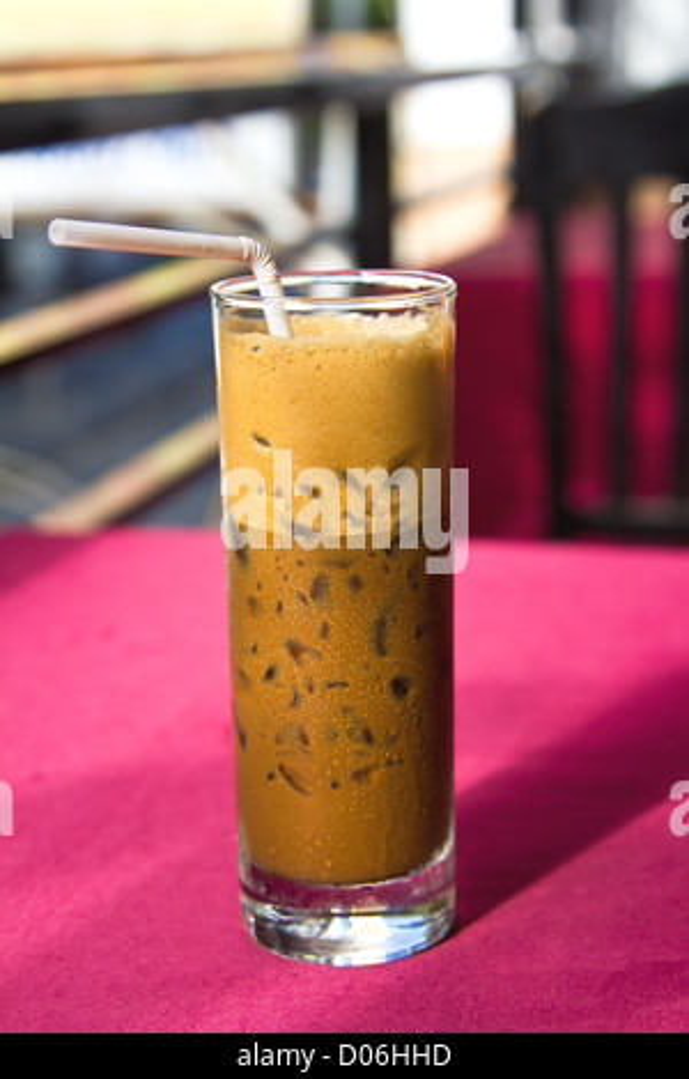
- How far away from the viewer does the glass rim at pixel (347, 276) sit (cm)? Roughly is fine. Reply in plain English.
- Close to 57 cm.
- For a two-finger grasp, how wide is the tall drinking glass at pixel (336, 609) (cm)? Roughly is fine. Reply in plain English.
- About 5 cm, judging by the image.
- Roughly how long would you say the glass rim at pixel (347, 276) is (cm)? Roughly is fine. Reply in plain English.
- I'd say 6 cm.
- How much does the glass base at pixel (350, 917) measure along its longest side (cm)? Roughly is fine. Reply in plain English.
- It measures roughly 5 cm.
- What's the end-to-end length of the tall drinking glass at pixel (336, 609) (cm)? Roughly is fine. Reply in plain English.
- My estimate is 17 cm.
